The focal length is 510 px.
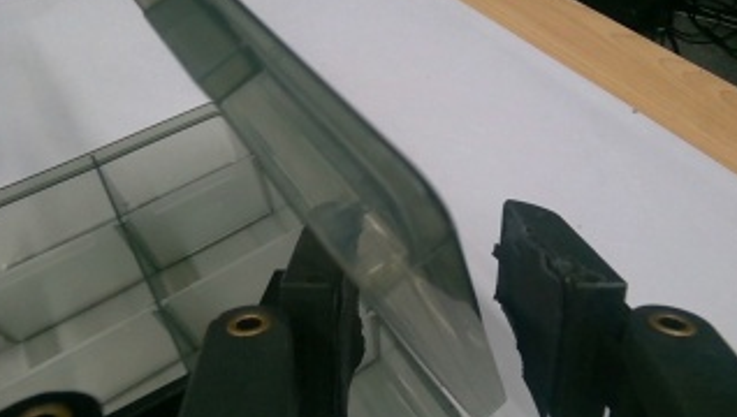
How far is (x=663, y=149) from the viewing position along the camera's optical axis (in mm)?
276

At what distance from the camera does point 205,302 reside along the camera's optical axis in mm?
199

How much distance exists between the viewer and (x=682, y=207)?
25.1 centimetres

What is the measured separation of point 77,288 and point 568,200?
0.24 metres

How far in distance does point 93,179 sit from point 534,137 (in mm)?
233

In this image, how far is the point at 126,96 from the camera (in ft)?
1.09

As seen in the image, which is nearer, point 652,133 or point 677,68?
point 652,133

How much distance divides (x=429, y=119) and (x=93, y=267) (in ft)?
0.63

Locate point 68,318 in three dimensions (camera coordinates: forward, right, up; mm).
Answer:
(231, -135, -50)

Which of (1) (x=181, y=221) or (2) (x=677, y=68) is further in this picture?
(2) (x=677, y=68)

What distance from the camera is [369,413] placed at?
19.8 centimetres

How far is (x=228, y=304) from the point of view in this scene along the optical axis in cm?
20.7

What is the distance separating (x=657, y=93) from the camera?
33.2 cm

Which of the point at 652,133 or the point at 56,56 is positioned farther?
the point at 56,56

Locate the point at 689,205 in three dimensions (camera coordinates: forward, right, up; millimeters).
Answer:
(252, 165, 2)

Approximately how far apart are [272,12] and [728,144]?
32.7 centimetres

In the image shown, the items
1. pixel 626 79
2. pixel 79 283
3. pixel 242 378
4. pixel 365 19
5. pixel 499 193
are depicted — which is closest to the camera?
pixel 242 378

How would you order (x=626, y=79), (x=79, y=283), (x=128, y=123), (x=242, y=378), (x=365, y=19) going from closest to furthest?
(x=242, y=378)
(x=79, y=283)
(x=128, y=123)
(x=626, y=79)
(x=365, y=19)

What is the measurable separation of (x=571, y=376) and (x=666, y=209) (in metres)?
0.22

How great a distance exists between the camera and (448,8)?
1.242ft

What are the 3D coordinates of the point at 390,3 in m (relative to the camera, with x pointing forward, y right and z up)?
(0.388, 0.017, 0.158)

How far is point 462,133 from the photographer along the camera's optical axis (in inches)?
11.56
